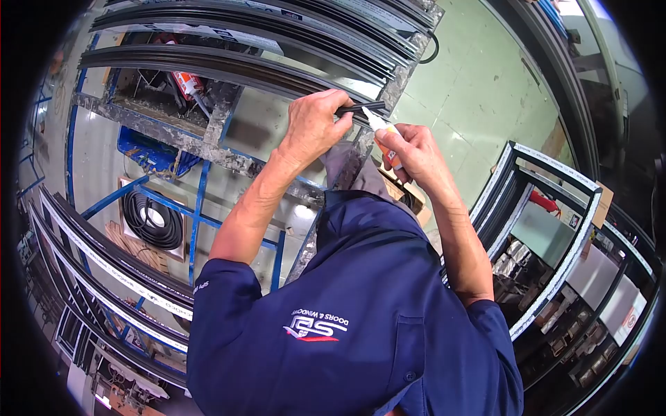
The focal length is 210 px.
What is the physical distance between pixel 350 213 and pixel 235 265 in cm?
25.9

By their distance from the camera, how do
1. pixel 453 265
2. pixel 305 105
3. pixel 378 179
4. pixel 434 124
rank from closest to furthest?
pixel 305 105, pixel 453 265, pixel 378 179, pixel 434 124

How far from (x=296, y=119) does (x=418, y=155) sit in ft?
0.567

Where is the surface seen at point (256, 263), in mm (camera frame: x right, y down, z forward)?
(-675, 426, 1520)

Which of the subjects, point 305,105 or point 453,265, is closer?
point 305,105

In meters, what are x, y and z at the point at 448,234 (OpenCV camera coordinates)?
(0.168, 0.042, 0.312)

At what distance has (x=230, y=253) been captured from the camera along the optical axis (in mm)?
289

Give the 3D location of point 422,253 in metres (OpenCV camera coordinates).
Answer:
(0.134, 0.078, 0.342)

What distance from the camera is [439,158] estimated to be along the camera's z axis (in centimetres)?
27.0

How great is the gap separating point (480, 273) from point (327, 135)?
330 mm

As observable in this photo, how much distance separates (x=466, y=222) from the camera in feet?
0.944

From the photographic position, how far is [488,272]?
0.986 feet

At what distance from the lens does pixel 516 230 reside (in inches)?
68.87

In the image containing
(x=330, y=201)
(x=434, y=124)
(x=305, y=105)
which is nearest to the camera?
(x=305, y=105)

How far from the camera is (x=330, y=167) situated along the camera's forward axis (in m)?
0.731

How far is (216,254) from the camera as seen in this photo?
0.939 ft

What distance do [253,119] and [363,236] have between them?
110.3cm

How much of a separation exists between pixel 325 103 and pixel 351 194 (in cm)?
28.8

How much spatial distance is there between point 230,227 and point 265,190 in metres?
0.085

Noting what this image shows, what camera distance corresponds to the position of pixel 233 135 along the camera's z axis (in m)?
1.184

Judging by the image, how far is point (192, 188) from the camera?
1165 millimetres

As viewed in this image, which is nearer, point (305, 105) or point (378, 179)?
point (305, 105)

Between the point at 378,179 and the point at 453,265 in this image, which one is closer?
the point at 453,265
